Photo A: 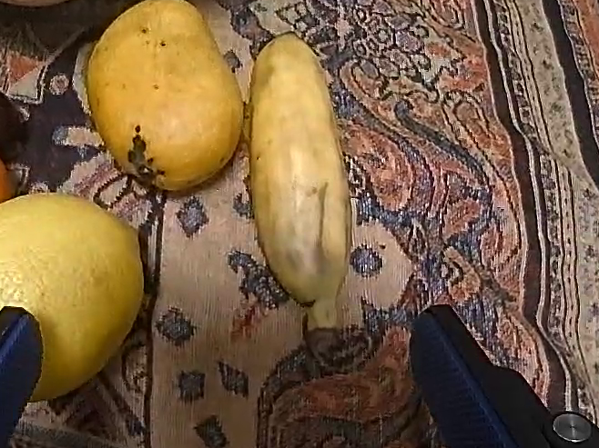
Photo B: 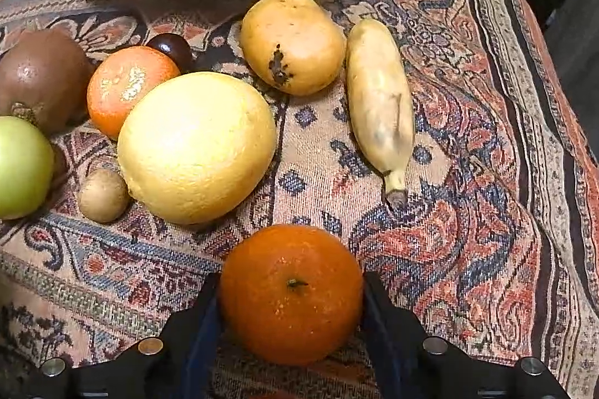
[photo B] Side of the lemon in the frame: left.
